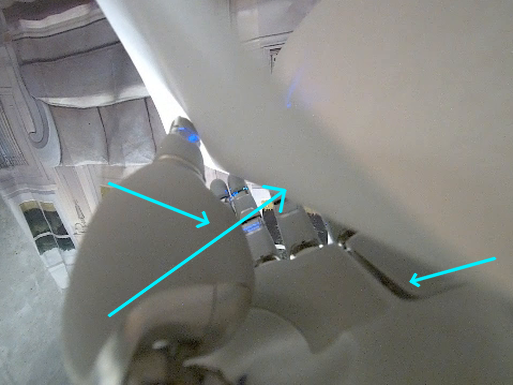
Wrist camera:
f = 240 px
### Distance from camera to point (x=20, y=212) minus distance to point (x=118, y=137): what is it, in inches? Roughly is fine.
6 inches

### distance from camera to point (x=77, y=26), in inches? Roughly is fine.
22 inches

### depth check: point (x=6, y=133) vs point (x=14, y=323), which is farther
point (x=14, y=323)

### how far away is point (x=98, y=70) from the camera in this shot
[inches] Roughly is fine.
23 inches

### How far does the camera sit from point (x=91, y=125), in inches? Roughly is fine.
26 inches

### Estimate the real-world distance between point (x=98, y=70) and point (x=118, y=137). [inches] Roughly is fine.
6 inches

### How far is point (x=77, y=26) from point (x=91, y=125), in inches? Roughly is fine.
9 inches

